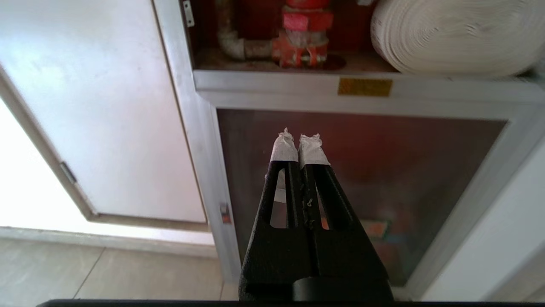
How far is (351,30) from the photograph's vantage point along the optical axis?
589mm

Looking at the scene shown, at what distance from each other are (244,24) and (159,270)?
1.114 meters

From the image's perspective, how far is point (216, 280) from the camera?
47.06 inches

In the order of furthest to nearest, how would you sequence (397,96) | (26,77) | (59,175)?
(59,175), (26,77), (397,96)

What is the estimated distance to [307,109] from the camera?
0.537 m

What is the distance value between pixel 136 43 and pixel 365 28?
0.566 m

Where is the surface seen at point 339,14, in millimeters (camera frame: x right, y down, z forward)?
(134, -291, 570)

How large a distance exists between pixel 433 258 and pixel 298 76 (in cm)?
67.8

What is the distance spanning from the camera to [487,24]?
44.5cm

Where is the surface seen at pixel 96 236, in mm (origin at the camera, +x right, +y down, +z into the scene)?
(-828, 373, 1275)

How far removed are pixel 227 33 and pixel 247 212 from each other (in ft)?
1.499

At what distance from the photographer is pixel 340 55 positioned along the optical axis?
1.952ft

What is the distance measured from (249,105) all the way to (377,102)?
243 millimetres

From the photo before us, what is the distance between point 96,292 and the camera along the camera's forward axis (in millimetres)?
1159

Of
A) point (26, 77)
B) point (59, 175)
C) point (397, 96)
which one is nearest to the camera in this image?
point (397, 96)

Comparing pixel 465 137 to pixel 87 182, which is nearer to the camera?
pixel 465 137

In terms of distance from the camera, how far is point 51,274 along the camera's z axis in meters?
1.217

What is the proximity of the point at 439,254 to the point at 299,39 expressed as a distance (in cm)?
70.7

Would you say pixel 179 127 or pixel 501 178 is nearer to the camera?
pixel 501 178

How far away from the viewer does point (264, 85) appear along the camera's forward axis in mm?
514

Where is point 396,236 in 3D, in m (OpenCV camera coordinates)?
(0.336, 0.224, 0.765)

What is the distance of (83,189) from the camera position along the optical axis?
1.121 metres
